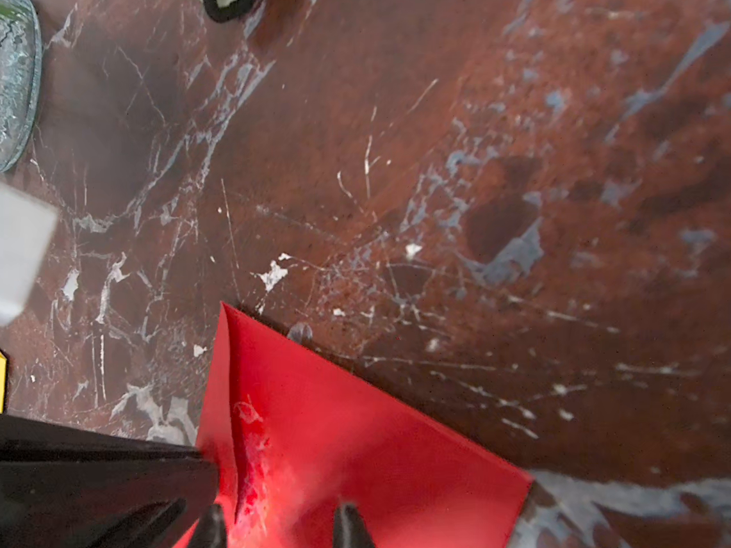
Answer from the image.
what's the real distance pixel 68,105 to pixel 574,537
(in centimeters)
distance from pixel 68,105 to pixel 574,537 is roughly 29.7 cm
Does pixel 266,150 appear deeper in the image than pixel 481,419? Write 1 for yes and 0 for no.
1
Estimate the camera's range to pixel 574,537. (in centimeters)
The camera sees pixel 574,537 at a depth of 10.9 cm.
Let me know the depth of pixel 248,309. (in centimeters)
Judging by eye, pixel 248,309 is 15.7 cm from the camera.
Distance of pixel 31,88 from the lens in centimeters?
The camera is separated from pixel 31,88 by 24.8 cm.
